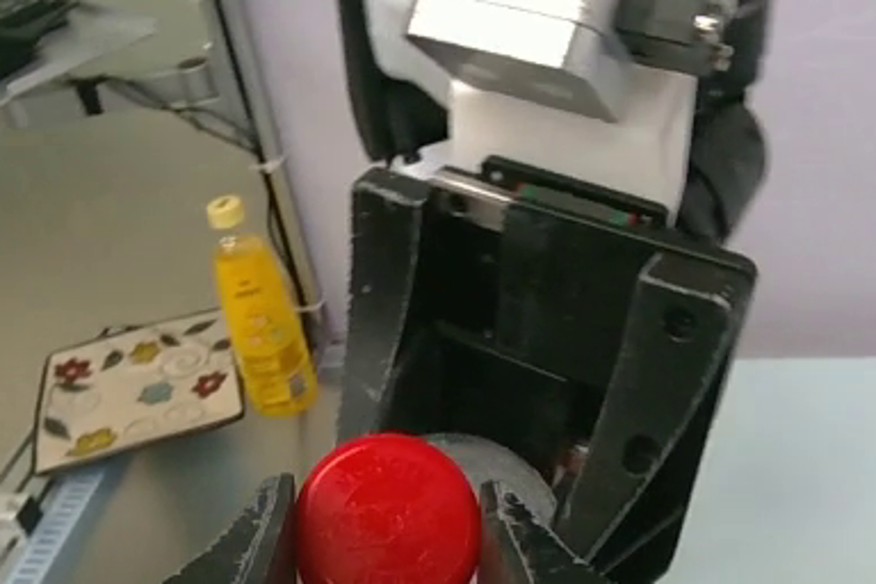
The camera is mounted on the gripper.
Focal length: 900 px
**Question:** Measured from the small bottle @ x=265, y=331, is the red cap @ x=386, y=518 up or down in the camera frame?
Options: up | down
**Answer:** down

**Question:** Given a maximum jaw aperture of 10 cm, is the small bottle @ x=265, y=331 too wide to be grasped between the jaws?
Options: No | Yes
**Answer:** No

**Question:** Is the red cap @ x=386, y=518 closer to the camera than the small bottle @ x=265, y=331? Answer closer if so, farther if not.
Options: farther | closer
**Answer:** closer

